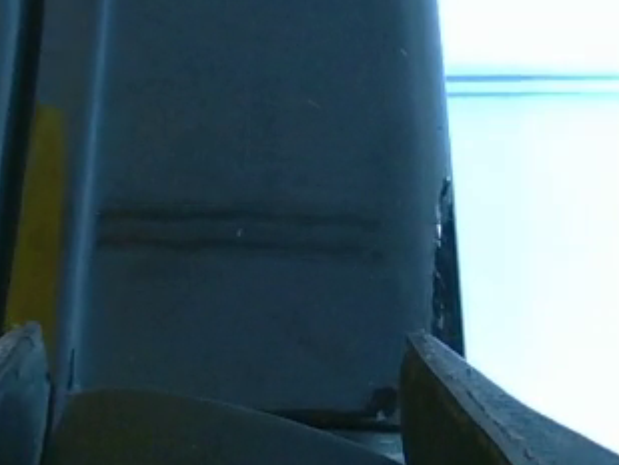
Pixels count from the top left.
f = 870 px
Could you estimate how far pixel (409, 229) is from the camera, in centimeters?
19.4 centimeters
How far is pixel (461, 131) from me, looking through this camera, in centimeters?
102.9 centimeters
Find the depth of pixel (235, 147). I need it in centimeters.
20.4 centimeters
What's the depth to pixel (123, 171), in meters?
0.203 meters
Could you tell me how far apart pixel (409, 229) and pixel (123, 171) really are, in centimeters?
6.8 centimeters
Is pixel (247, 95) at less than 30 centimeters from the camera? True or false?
true
